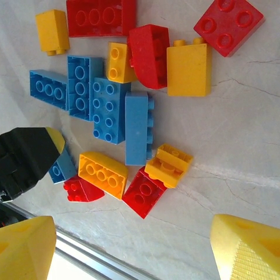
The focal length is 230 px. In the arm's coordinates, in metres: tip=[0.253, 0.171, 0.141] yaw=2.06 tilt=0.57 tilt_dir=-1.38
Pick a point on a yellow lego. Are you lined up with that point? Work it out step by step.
Yellow lego: at (102, 174)
Where the gripper would land: (210, 141)
Error right in the picture: about -0.113 m
Error up in the picture: about -0.052 m
Picture right, in the arm's axes = (cos(yaw), sin(yaw)) = (cos(2.06), sin(2.06)) = (-0.470, 0.883)
Picture up, in the arm's axes = (-sin(yaw), cos(yaw)) = (-0.883, -0.470)
Move = error right * picture right + error up * picture up = -0.113 * (-0.470, 0.883) + (-0.052) * (-0.883, -0.470) = (0.099, -0.075) m
Target = tip + move = (0.253, 0.171) + (0.099, -0.075) = (0.352, 0.096) m
Distance to move = sqrt(0.099^2 + (-0.075)^2) = 0.124 m
Lined up (within 0.02 m)? 0.124 >= 0.02, so no
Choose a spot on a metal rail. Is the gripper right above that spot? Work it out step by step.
Metal rail: at (96, 259)
Where the gripper would land: (210, 141)
Error right in the picture: about -0.155 m
Error up in the picture: about -0.217 m
Picture right, in the arm's axes = (cos(yaw), sin(yaw)) = (cos(2.06), sin(2.06)) = (-0.470, 0.883)
Picture up, in the arm's axes = (-sin(yaw), cos(yaw)) = (-0.883, -0.470)
Move = error right * picture right + error up * picture up = -0.155 * (-0.470, 0.883) + (-0.217) * (-0.883, -0.470) = (0.264, -0.035) m
Target = tip + move = (0.253, 0.171) + (0.264, -0.035) = (0.517, 0.136) m
Distance to move = sqrt(0.264^2 + (-0.035)^2) = 0.266 m
Lined up (within 0.02 m)? 0.266 >= 0.02, so no
